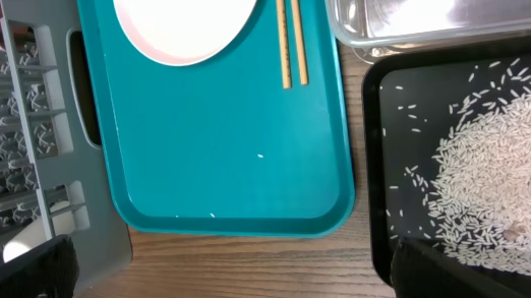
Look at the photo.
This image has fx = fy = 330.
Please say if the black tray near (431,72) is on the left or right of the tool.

right

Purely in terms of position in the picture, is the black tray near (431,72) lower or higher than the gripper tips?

Higher

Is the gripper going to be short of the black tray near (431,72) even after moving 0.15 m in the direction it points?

Yes

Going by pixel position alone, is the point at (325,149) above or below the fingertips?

Above

